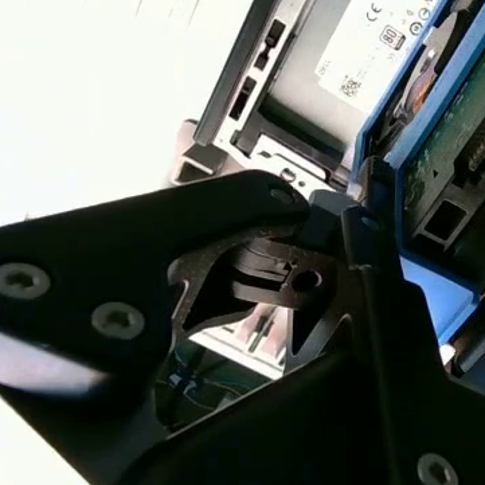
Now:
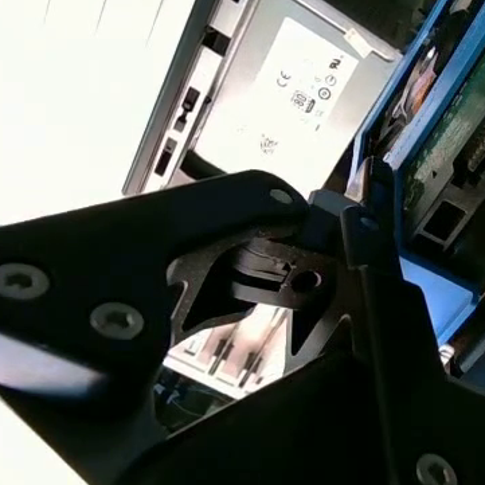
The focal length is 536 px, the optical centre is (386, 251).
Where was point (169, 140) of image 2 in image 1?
[248, 79]
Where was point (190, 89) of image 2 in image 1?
[275, 21]
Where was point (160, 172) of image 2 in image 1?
[235, 116]
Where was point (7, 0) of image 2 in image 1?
out of view
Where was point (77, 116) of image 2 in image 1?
[121, 78]
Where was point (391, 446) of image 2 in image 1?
on the gripper
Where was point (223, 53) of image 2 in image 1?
out of view
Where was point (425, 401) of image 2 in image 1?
on the gripper
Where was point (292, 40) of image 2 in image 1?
out of view
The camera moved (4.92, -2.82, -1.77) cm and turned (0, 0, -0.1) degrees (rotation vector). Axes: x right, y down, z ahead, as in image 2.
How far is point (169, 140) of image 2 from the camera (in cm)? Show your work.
Match in image 1: (248, 79)
Lens distortion: small
Corrected for the turn = (248, 79) rotated by (0, 0, 0.1) degrees = (248, 79)
Parallax in x = 248 - 169 = 79 px
Pixels from centre = 248 - 386 = -138 px
Depth = (focal length * move right - pixels from centre * move ahead) / parallax = (536 * 4.92 - (-138) * (-1.77)) / 79 = (2637.12 - 244.26) / 79 = 2392.86 / 79 = 30.3 cm
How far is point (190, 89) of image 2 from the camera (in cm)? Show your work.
Match in image 1: (275, 21)
Lens distortion: small
Corrected for the turn = (275, 21) rotated by (0, 0, 0.1) degrees = (275, 21)
Parallax in x = 275 - 190 = 85 px
Pixels from centre = 275 - 386 = -111 px
Depth = (focal length * move right - pixels from centre * move ahead) / parallax = (536 * 4.92 - (-111) * (-1.77)) / 85 = (2637.12 - 196.47) / 85 = 2440.65 / 85 = 28.7 cm
